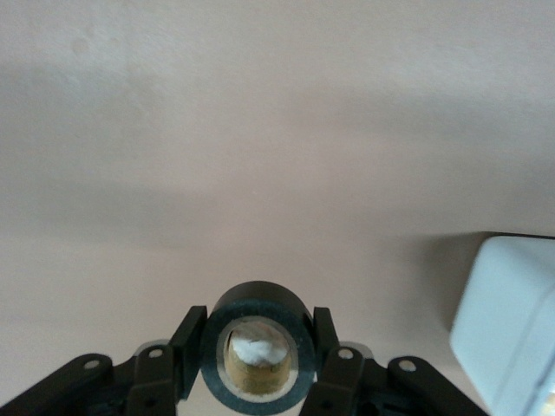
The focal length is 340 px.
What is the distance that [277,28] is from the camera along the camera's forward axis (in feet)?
0.86

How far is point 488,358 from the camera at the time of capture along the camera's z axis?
0.29m

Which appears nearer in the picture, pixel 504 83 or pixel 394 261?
pixel 504 83

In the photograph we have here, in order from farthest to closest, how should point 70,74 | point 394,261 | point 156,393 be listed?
point 394,261, point 70,74, point 156,393

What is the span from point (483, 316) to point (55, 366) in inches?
18.08

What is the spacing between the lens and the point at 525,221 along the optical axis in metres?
0.32

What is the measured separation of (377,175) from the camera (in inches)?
11.93

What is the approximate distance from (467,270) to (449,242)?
0.134 feet

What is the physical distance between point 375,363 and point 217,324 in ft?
0.21

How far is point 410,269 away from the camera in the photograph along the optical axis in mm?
338

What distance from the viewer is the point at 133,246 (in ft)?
1.08

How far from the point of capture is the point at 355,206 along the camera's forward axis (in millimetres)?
314

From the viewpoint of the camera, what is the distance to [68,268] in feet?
1.11

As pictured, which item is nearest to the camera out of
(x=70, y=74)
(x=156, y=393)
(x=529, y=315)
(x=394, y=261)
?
(x=156, y=393)

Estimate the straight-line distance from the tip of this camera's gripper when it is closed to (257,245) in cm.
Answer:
16.8

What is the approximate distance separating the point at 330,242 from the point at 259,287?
0.623ft

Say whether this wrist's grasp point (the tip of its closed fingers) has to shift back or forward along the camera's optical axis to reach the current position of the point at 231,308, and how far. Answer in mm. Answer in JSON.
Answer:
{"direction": "back", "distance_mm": 28}

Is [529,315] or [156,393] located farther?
[529,315]

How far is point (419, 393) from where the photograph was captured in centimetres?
9.4

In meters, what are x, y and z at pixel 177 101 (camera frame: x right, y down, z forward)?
(-0.087, -0.093, 0.282)

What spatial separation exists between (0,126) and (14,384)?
30.6cm

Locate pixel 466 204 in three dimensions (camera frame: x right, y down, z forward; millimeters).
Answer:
(175, -6, 313)

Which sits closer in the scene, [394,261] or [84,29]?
[84,29]

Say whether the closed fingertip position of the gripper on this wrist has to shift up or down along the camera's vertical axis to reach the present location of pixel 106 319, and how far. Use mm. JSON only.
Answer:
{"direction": "down", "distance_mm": 54}

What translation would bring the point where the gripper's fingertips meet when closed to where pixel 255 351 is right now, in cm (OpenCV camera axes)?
(-0.1, 0.2, -1.0)

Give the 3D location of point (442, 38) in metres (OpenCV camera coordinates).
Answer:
(0.129, -0.137, 0.264)
